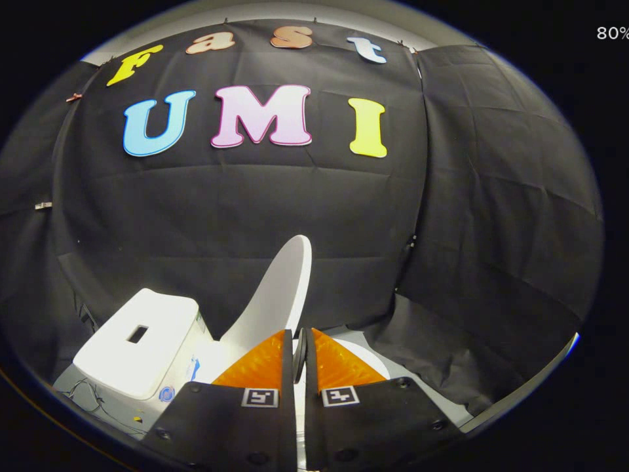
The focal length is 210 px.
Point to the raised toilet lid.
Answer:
[278,295]

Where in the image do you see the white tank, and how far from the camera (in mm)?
(140,344), 248 mm

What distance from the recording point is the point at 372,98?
2.295 ft

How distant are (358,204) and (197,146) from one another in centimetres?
69.1

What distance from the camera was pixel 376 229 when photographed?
2.955 ft

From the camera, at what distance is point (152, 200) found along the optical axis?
64.6cm

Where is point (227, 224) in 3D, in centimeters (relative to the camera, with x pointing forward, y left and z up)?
(75.9, 33.0, 5.1)

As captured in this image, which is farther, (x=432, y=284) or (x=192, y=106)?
(x=432, y=284)

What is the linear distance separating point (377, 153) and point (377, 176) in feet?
0.379

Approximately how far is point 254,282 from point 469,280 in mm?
925

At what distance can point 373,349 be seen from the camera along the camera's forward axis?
3.782 feet

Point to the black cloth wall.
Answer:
(494, 229)

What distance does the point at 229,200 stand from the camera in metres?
0.733

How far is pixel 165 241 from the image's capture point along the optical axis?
2.335 ft

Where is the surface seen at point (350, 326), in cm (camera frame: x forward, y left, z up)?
(130.0, -25.9, -69.8)

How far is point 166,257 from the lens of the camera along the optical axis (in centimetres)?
73.1

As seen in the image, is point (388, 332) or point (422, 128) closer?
point (422, 128)

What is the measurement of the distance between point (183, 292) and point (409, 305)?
1175 millimetres

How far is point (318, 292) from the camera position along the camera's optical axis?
95.9 centimetres

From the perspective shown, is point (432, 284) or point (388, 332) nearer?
point (432, 284)
